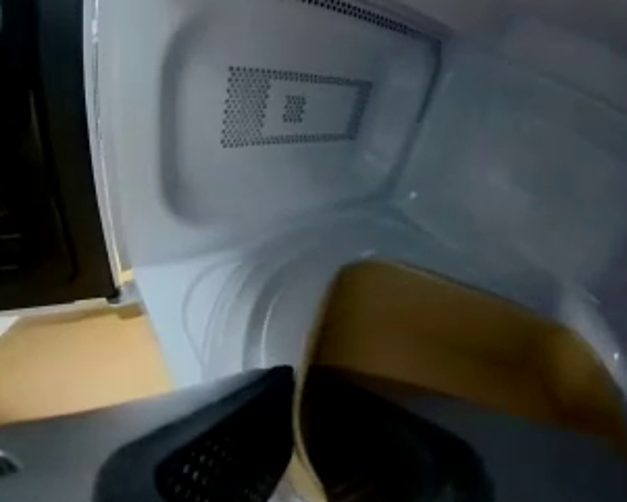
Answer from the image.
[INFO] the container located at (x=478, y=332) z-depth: 0.160 m.
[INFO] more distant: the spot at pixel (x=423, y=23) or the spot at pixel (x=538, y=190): The spot at pixel (x=538, y=190).
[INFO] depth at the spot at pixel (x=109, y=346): 0.191 m.
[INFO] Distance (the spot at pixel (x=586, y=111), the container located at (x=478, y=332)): 0.200 m.
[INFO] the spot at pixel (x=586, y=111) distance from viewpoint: 0.188 m.
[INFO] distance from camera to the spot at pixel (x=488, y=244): 0.270 m.
